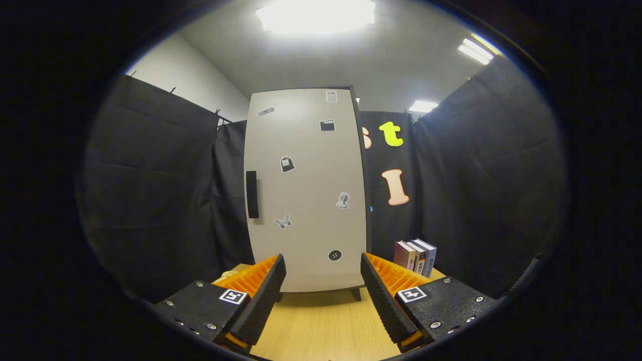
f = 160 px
> Looking at this photo, what's the depth of the spot at pixel column 347, row 305? Round it. Reply in plain English.
The depth at the spot at pixel column 347, row 305 is 46 centimeters.
> What's the camera depth reading for the spot at pixel column 411, row 253? Round it. Reply in plain English.
Measured from the camera, the spot at pixel column 411, row 253 is 51 centimeters away.
> Is the spot at pixel column 262, row 177 nearer to the camera than the spot at pixel column 391, row 208, or the other way round? Reply in plain English.
Of the spot at pixel column 391, row 208 and the spot at pixel column 262, row 177, the camera is closer to the spot at pixel column 262, row 177.
> What's the spatial distance between the spot at pixel column 201, row 131 and the cabinet near column 306, row 190? Round it. Reply in plain English.
From the spot at pixel column 201, row 131 to the cabinet near column 306, row 190 it is 127 centimeters.
> How far is the cabinet near column 306, row 190 from me, looking through this camera? Round it. Reply in plain English.
Measured from the camera, the cabinet near column 306, row 190 is 42 centimeters away.
> Camera-to-spot at pixel column 231, row 291 range? Round it. Reply in plain English.
From where the picture was taken, the spot at pixel column 231, row 291 is about 6 centimeters away.
